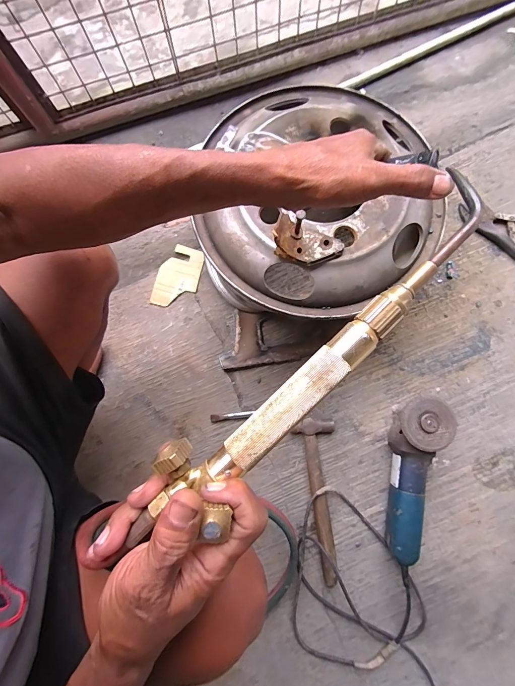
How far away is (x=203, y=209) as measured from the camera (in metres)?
0.276

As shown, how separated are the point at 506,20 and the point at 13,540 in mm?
1465

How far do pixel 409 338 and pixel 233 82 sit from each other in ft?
2.503

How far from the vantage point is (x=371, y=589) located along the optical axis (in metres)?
0.576

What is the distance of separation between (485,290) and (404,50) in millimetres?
670

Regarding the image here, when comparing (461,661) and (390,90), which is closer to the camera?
(461,661)

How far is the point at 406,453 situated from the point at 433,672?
39.1 centimetres

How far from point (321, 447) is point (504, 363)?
422mm

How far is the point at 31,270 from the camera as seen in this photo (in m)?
0.330

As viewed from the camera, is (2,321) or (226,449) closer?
(226,449)

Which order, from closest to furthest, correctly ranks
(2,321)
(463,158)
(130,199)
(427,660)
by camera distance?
(130,199) → (2,321) → (427,660) → (463,158)

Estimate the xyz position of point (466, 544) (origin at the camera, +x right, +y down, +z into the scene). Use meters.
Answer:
(0.395, 0.381, 0.582)

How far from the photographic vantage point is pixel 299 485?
2.013 feet

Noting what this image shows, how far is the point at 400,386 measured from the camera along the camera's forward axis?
2.113ft

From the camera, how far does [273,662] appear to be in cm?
56.2

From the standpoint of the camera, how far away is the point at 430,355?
0.653m

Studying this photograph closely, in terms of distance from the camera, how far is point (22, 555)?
0.887 ft

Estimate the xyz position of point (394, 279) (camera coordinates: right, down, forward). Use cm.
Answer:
(22.4, -10.3, 50.4)

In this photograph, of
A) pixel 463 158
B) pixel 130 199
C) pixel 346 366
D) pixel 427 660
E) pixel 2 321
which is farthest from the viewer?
pixel 463 158

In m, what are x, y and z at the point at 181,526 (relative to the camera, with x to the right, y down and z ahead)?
(-0.044, 0.105, 0.176)

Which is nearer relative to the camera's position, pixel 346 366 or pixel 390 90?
pixel 346 366

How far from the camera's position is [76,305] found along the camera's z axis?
36.9 centimetres

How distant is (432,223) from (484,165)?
0.397m
